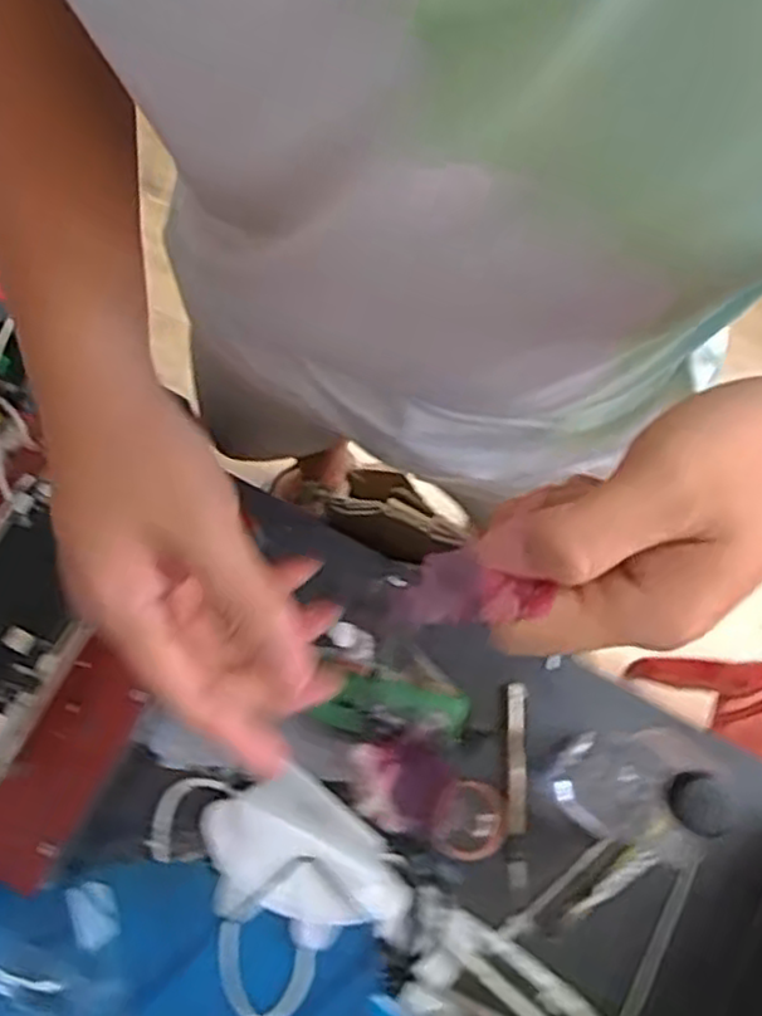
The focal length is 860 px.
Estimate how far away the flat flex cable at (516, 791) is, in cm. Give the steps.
Opposite edges: (514, 681), (517, 900)
Physical size: about 14.7 cm
Size in the image = sqrt((517 - 514)^2 + (900 - 681)^2) = 219 px
Depth = focal length * physical size / size in the image = 860 * 14.7 / 219 = 57.7 cm
